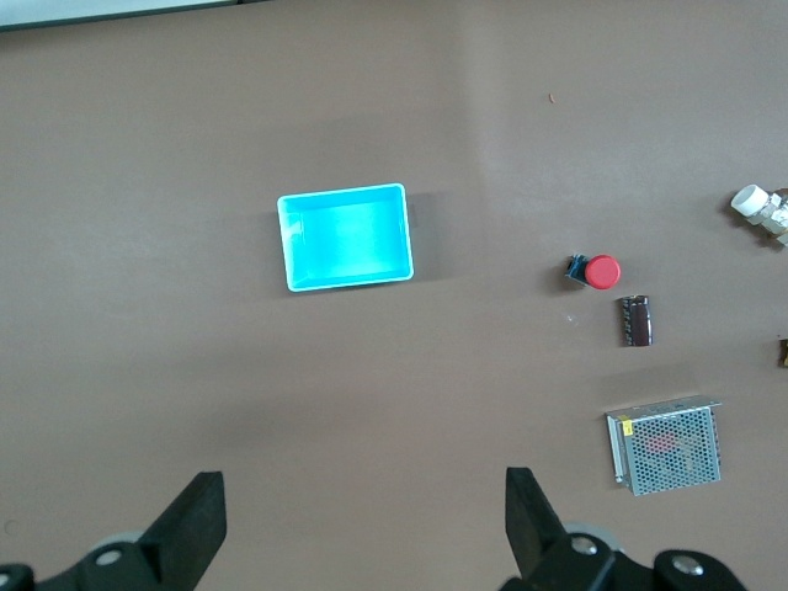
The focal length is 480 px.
Prompt: what's the in-plane offset to the red button at (603, 270) from the tool tip's line
Measure in centimeters.
Response: right: 23.7 centimeters; up: 6.4 centimeters

Prompt: how far is the red button at (603, 270) in front of gripper along the direction its pointing
Measure in centimeters.
Response: 36.7 centimeters

